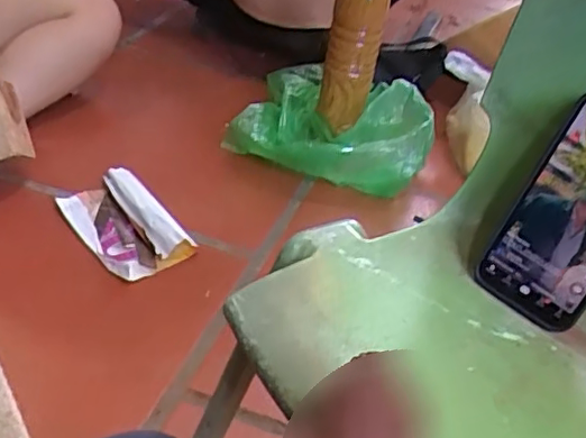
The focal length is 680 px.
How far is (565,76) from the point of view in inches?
19.41

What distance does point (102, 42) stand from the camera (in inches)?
43.09

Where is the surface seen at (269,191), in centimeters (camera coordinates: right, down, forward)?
(-3.5, -4.2, 104.5)

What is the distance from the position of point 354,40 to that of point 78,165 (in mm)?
448

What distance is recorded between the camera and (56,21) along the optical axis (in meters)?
1.082

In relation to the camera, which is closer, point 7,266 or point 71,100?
point 7,266

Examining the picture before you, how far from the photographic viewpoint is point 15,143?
915mm

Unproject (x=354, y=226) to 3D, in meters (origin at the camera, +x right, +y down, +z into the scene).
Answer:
(0.047, 0.006, 0.521)

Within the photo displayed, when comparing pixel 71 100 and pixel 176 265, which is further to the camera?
pixel 71 100

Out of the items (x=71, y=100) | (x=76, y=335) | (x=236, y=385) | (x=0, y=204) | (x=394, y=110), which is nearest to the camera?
(x=236, y=385)

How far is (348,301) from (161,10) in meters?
1.211

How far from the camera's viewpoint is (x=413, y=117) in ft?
3.281

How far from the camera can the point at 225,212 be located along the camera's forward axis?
1.046 metres

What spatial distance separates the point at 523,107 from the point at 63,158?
71.4 centimetres

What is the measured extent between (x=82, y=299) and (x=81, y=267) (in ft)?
0.145

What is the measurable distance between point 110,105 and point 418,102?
0.545 metres

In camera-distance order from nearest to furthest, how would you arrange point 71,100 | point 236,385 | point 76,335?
point 236,385 → point 76,335 → point 71,100

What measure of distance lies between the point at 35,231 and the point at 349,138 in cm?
46.6

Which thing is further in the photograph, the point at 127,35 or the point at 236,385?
the point at 127,35

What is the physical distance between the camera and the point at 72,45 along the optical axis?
1.122m

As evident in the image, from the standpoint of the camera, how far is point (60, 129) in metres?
1.045

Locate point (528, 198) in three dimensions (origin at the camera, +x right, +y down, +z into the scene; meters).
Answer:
(0.168, -0.015, 0.488)

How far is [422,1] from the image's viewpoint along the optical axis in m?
1.670
